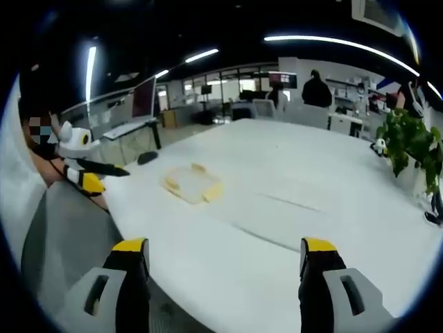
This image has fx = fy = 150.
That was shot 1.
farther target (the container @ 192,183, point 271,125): Point 271,125.
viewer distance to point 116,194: 36.1cm.
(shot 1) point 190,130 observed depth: 429.9cm.
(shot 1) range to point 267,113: 224.1cm.
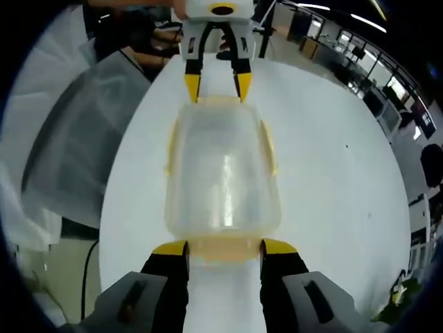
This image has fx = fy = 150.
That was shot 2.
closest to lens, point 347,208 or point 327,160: Point 347,208.
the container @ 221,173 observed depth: 20.2cm.
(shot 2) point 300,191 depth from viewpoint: 23.9cm.
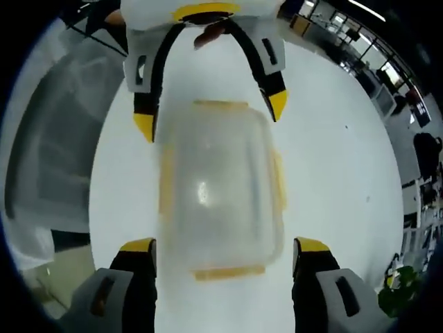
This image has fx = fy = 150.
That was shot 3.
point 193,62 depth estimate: 28.4cm.
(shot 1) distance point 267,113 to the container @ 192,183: 224.1cm.
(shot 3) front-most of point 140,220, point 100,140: Point 140,220.
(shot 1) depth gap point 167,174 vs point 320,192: 14.8cm.
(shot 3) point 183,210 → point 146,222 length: 5.5cm.
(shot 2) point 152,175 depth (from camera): 23.6cm.
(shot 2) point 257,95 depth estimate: 36.1cm.
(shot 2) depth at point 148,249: 17.8cm.
